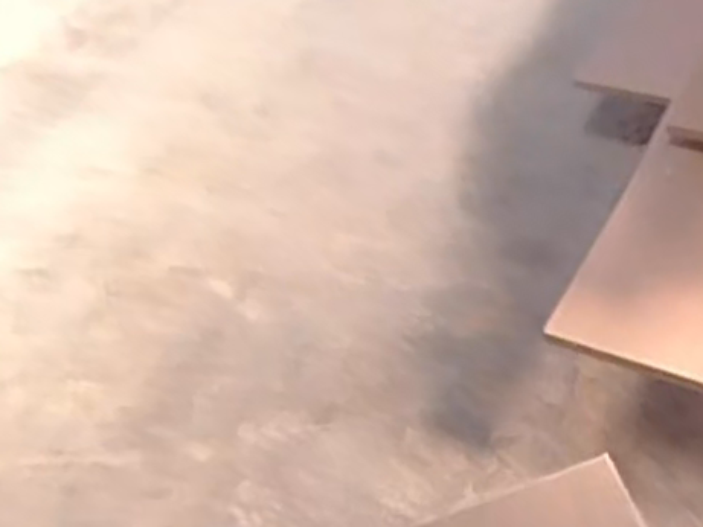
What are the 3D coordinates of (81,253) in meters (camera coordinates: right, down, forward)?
(-0.402, -0.017, 1.656)

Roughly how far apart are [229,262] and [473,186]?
1.260 feet

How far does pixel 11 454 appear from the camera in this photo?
4.668 feet

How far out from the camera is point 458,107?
1.814 meters

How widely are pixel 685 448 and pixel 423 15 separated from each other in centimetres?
109.3

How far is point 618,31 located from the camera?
65.76 inches

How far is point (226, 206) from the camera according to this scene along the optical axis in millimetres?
1694

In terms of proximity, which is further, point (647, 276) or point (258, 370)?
point (258, 370)

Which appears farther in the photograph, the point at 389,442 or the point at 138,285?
the point at 138,285

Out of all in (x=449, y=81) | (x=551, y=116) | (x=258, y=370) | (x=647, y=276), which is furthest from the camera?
(x=449, y=81)

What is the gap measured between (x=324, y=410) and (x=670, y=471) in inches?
18.26

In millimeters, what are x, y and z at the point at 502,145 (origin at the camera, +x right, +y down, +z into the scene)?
(247, -195, 1661)

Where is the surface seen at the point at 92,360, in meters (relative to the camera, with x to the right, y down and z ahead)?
(-0.351, 0.132, 1.513)

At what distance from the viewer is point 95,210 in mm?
1711

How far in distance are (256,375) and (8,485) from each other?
0.324 meters

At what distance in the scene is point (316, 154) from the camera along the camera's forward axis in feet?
5.713

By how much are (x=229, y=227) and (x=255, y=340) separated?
9.17 inches

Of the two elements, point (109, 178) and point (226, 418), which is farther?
point (109, 178)

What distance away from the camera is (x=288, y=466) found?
4.378 feet

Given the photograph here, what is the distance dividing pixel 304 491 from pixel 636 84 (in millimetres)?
797

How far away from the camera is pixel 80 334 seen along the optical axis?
1550 millimetres

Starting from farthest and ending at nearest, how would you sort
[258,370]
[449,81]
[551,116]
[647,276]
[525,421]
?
1. [449,81]
2. [551,116]
3. [258,370]
4. [525,421]
5. [647,276]

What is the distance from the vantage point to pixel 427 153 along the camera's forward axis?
5.669ft
